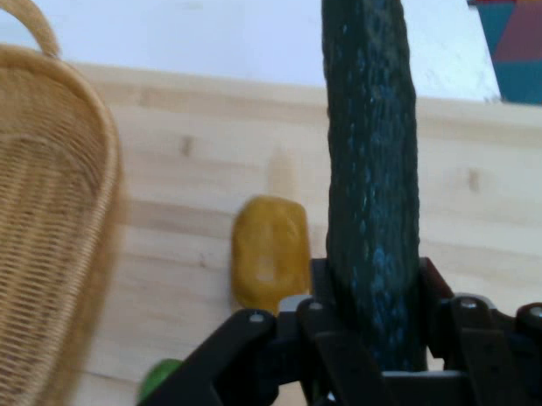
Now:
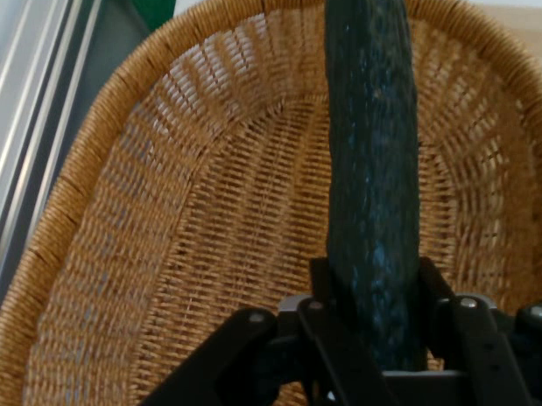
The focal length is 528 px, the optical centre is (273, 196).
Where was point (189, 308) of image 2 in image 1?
out of view
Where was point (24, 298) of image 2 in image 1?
out of view
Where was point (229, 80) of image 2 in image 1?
out of view
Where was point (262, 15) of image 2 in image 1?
out of view
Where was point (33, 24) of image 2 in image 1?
out of view
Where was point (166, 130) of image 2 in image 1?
out of view
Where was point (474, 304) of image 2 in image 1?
on the gripper
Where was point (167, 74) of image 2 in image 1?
out of view
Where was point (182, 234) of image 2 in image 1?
out of view
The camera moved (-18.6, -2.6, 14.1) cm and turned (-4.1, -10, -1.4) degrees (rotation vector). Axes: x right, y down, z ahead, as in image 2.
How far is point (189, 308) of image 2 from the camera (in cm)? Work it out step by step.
Match in image 1: out of view, so can't triangulate
Depth ≈ 32.9 cm
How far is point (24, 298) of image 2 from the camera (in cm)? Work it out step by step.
Match in image 1: out of view, so can't triangulate
Depth ≈ 29.0 cm
